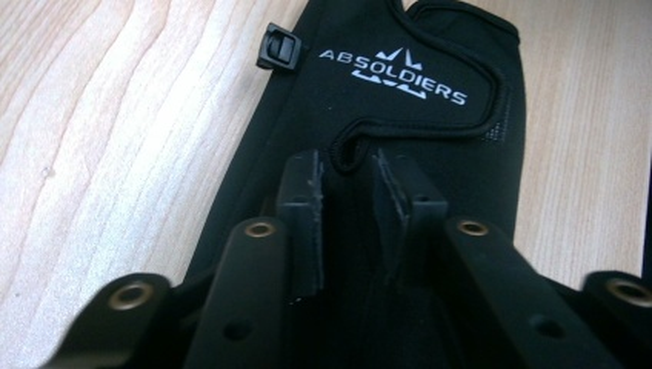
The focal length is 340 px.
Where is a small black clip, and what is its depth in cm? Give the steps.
Pixel: (279, 51)
Edge pixels: (275, 68), (285, 29)
Apparent span = √((285 - 275)² + (68 - 29)²) = 40 px
True span ≈ 1.2 cm
Distance from the camera = focal length · true span / apparent span = 340 · 1.2 / 40 = 10.2 cm
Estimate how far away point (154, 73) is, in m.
0.13
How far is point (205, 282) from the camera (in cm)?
6.7
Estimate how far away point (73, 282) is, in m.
0.11
